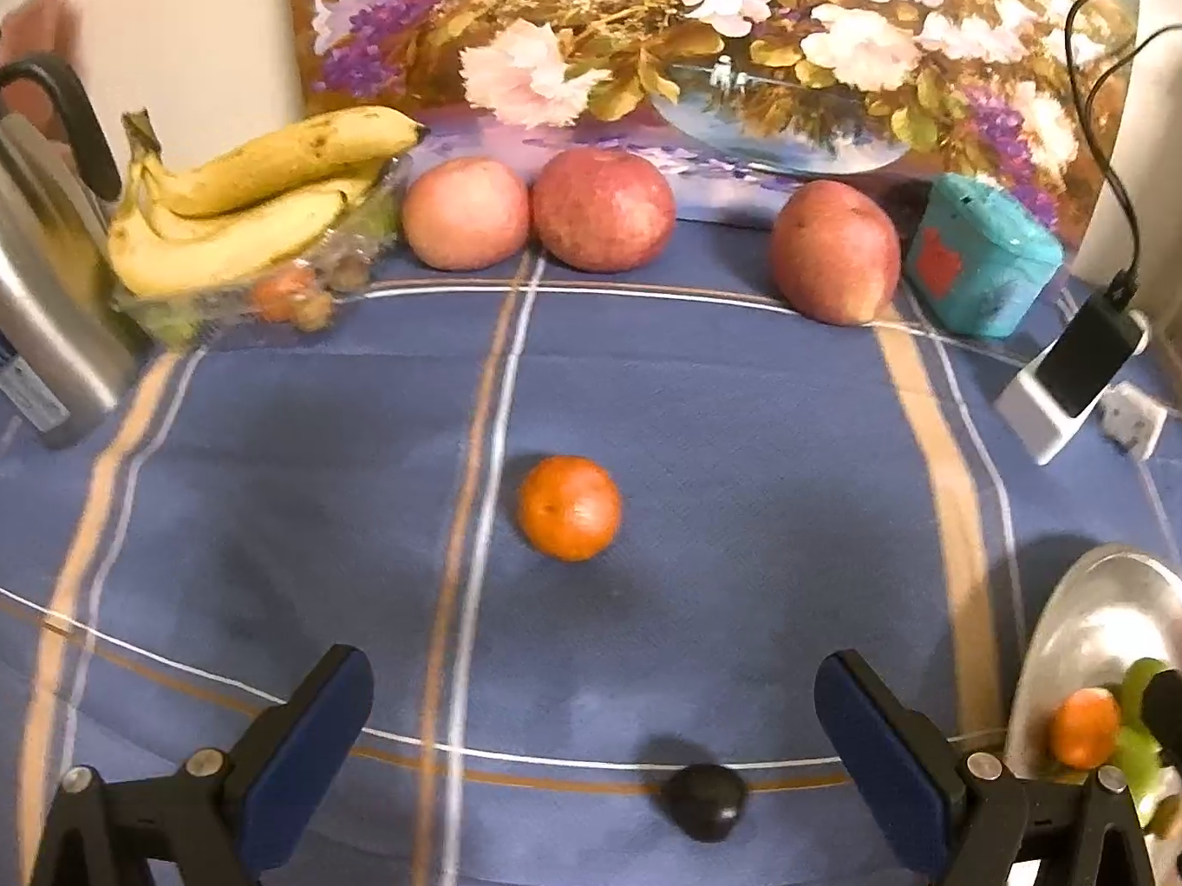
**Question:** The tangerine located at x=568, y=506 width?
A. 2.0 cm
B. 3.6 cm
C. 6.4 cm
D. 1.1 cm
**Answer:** B.

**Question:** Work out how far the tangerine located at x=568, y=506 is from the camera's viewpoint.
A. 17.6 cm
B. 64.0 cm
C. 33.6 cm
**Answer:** A.

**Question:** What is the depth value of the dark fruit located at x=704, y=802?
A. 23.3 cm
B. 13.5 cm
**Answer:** B.

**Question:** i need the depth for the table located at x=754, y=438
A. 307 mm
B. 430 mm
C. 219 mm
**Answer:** C.

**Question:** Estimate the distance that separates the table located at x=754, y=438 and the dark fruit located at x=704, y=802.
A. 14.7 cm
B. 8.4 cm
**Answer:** A.

